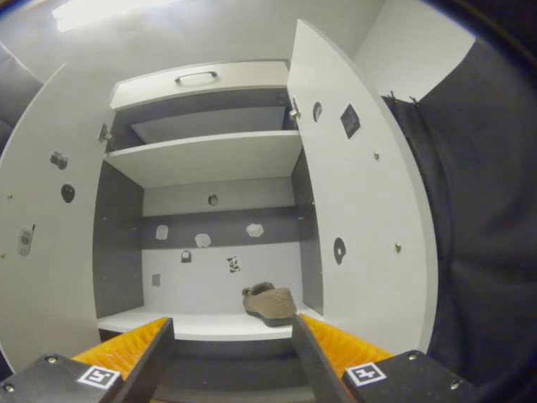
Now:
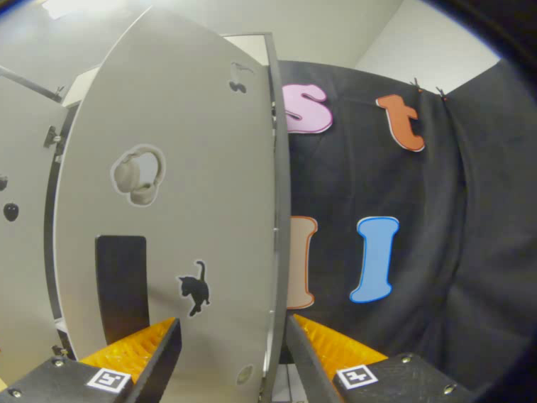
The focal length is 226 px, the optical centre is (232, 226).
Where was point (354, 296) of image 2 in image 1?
hidden
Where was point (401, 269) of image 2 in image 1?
hidden
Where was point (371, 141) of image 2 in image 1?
hidden
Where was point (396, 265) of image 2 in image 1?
hidden
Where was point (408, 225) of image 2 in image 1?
hidden
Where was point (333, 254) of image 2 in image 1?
hidden
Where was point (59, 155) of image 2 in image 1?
[108, 152]
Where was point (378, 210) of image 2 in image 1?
hidden
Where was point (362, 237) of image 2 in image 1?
hidden
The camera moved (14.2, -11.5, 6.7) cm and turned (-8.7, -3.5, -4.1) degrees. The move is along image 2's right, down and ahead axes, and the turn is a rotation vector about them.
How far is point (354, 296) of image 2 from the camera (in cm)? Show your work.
In image 1: hidden, so can't triangulate
Depth by eye ~ 61.7 cm
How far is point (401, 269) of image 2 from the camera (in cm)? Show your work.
In image 1: hidden, so can't triangulate
Depth by eye ~ 58.4 cm
